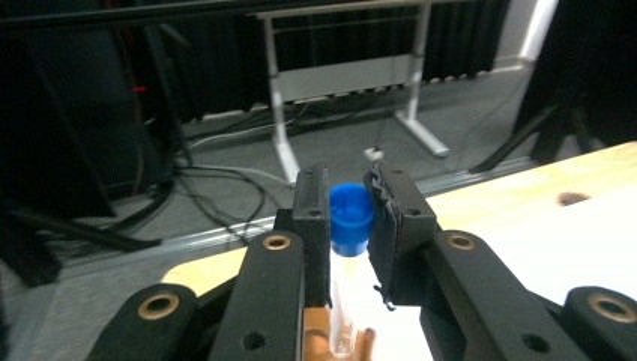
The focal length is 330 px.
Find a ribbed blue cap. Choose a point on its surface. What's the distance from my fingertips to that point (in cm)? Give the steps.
Where the fingertips would meet: pixel (346, 202), depth ≈ 11.4 cm
Ribbed blue cap: pixel (350, 203), depth ≈ 9.1 cm
Ahead = object depth - fingertip depth = 9.1 - 11.4 = -2.3 cm
Right of the fingertips ≈ -0.1 cm
Down from the fingertips ≈ -0.1 cm
Straight-line distance = sqrt(ahead^2 + right^2 + down^2) = sqrt((-2.3)^2 + (-0.1)^2 + (-0.1)^2) = 2.3 cm
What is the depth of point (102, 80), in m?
1.067
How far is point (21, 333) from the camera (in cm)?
96.3
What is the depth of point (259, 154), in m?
1.697
